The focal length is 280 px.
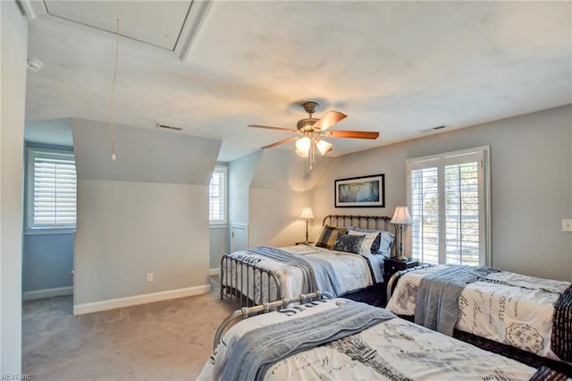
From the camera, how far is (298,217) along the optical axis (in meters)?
5.88

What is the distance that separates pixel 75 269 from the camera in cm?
372

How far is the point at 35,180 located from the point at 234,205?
323 cm

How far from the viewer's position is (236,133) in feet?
12.9

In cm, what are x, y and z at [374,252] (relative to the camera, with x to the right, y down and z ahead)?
(126, 89, 404)

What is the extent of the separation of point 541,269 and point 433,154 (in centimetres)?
177

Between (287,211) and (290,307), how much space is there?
3.61m

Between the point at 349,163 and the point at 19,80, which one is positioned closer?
the point at 19,80

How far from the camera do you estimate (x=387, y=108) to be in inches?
115

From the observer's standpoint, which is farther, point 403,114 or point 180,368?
point 403,114

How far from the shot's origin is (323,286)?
3.26m

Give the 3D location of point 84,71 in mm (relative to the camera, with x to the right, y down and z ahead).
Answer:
(-1507, -892, 2111)

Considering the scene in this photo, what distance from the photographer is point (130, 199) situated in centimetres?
411

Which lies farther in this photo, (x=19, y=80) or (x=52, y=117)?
(x=52, y=117)

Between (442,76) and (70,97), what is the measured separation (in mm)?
3267

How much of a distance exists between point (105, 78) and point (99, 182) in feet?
7.08

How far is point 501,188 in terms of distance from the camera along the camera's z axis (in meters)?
3.27

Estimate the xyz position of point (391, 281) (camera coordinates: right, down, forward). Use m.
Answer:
(1.13, 0.97, 3.03)

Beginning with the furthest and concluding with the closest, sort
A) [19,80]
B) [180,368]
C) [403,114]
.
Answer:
[403,114] > [180,368] > [19,80]

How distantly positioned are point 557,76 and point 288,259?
3078 mm

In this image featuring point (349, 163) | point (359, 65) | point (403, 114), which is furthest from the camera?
point (349, 163)

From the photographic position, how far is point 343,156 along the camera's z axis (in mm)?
5359

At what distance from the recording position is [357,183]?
16.5 feet
